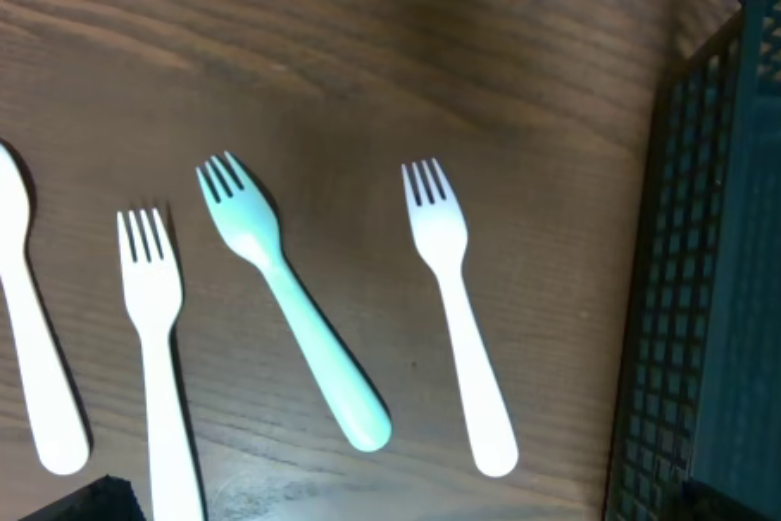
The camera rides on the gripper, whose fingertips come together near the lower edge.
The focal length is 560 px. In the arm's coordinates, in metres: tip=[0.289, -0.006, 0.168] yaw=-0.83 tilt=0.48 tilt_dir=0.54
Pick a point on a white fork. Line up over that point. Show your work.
White fork: pixel (150, 283)
Spot straight below the gripper: (353, 387)
Gap right in the image ≈ -0.095 m
Gap up in the image ≈ 0.047 m
Image right, in the arm's axes = (cos(yaw), sin(yaw)) = (cos(-0.83), sin(-0.83)) = (0.675, -0.738)
Image up, in the arm's axes = (-sin(yaw), cos(yaw)) = (0.738, 0.675)
Move = gap right · image right + gap up · image up = -0.095 · (0.675, -0.738) + 0.047 · (0.738, 0.675) = (-0.029, 0.102) m
New position = tip + move = (0.289, -0.006) + (-0.029, 0.102) = (0.260, 0.096) m
Distance to move = √((-0.029)² + 0.102²) = 0.106 m
Lined up to begin with (within 0.02 m)? 0.106 ≥ 0.02, so no
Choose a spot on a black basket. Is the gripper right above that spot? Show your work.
Black basket: pixel (778, 404)
Spot straight below the gripper: (353, 387)
Gap right in the image ≈ 0.221 m
Gap up in the image ≈ -0.009 m
Image right, in the arm's axes = (cos(yaw), sin(yaw)) = (cos(-0.83), sin(-0.83)) = (0.675, -0.738)
Image up, in the arm's axes = (-sin(yaw), cos(yaw)) = (0.738, 0.675)
Move = gap right · image right + gap up · image up = 0.221 · (0.675, -0.738) + (-0.009) · (0.738, 0.675) = (0.143, -0.169) m
New position = tip + move = (0.289, -0.006) + (0.143, -0.169) = (0.432, -0.175) m
Distance to move = √(0.143² + (-0.169)²) = 0.221 m
Lined up (within 0.02 m)? 0.221 ≥ 0.02, so no
